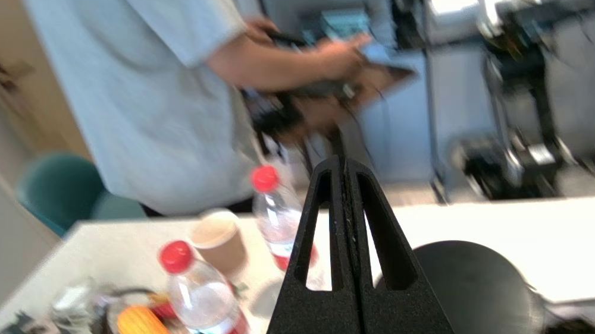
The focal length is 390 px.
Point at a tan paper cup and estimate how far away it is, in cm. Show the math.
Location: (218, 248)
Opposite edges: (200, 217), (246, 264)
Span in pixels = sqrt((246 - 200)**2 + (264 - 217)**2) = 66 px
Real span ~ 10.5 cm
Depth = focal length * real span / span in pixels = 390 * 10.5 / 66 = 62.0 cm
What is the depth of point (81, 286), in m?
0.663
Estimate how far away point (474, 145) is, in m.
1.755
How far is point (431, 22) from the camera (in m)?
1.389
